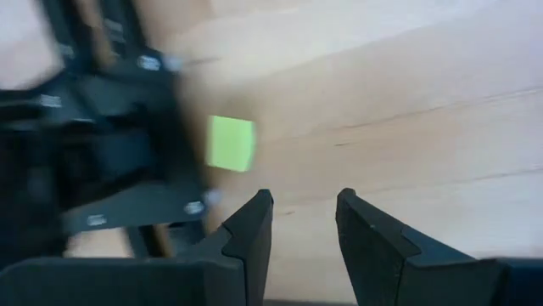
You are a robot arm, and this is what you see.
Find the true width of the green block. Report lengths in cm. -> approximately 3.5 centimeters
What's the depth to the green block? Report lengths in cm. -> approximately 18.9 centimeters
